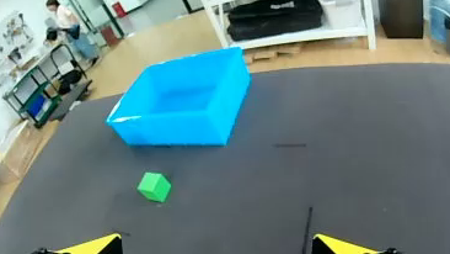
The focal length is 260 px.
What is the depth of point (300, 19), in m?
1.62
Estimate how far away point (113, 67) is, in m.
3.14
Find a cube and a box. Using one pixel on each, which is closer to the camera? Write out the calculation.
Cube: pixel (154, 186), depth ≈ 35.1 cm
Box: pixel (169, 126), depth ≈ 38.9 cm
Depths: 35.1 < 38.9
Closer to the camera: cube
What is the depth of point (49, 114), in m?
3.23
